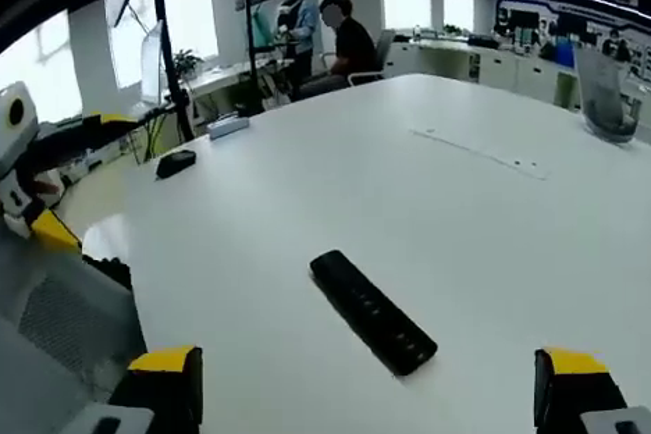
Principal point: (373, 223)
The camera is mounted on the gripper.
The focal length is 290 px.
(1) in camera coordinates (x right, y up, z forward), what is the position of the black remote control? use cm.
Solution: 0.4, -8.0, 24.4
